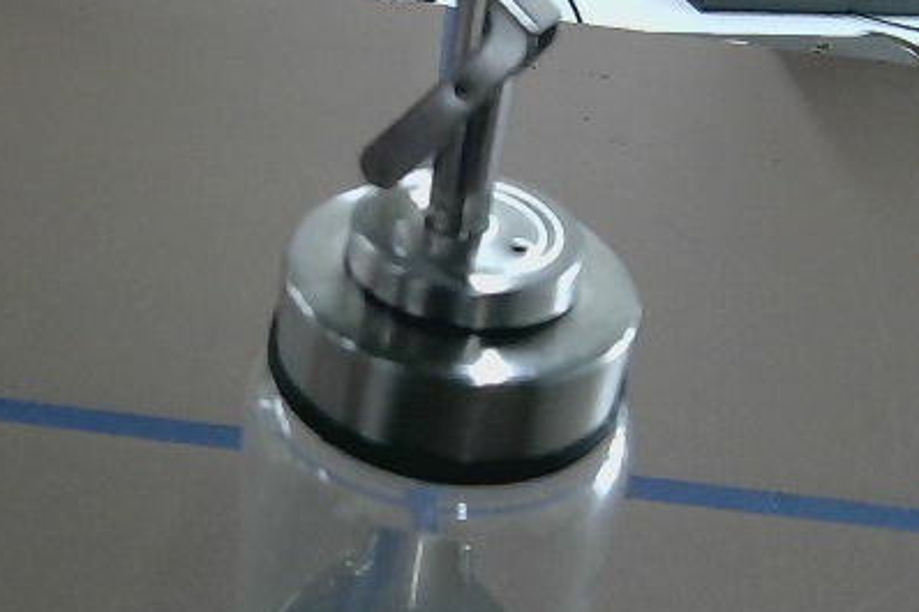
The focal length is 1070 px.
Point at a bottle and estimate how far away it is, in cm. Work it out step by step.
Location: (435, 426)
Edge pixels: (269, 344), (624, 368)
Span in the image = sqrt((624 - 269)**2 + (368 - 344)**2) = 356 px
Physical span ~ 4.9 cm
Distance from the camera = focal length * physical span / span in the image = 1070 * 4.9 / 356 = 14.7 cm
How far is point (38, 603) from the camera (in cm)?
28.6
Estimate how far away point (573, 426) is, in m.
0.140
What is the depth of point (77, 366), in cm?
36.7
